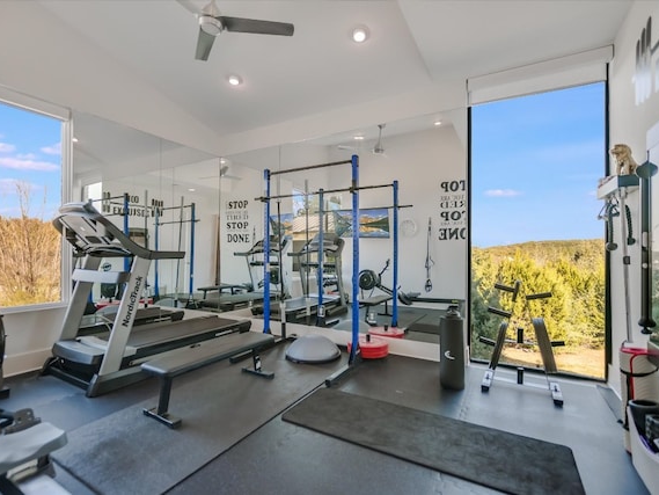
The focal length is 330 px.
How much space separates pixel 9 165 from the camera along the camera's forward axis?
3510 mm

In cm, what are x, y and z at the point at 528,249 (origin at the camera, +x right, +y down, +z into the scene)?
(220, 3, 376)

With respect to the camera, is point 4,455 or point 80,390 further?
point 80,390

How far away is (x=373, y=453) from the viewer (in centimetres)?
211

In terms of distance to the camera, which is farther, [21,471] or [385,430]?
[385,430]

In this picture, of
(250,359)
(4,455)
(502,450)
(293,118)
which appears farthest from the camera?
(293,118)

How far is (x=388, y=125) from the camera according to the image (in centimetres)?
455

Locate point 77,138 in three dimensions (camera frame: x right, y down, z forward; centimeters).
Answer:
(-308, -132, 400)

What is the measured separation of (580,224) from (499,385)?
70.5 inches

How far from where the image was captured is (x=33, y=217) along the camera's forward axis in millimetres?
3702

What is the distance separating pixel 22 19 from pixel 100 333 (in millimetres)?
3535

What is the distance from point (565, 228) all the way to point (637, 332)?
49.2 inches

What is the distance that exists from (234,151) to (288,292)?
271cm

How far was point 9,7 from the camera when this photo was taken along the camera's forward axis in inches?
132

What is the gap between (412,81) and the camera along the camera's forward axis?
4.16 m

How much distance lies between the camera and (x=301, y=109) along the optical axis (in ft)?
16.4

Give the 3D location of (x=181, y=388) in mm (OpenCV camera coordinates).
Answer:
(-1398, 1328, 3114)

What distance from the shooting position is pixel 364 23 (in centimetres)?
353

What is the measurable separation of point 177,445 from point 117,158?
160 inches

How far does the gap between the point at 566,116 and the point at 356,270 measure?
2.71m

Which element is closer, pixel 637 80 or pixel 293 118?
pixel 637 80

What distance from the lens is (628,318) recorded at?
2449 mm

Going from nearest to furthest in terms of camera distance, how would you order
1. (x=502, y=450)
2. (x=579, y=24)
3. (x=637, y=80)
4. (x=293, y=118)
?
(x=502, y=450) < (x=637, y=80) < (x=579, y=24) < (x=293, y=118)
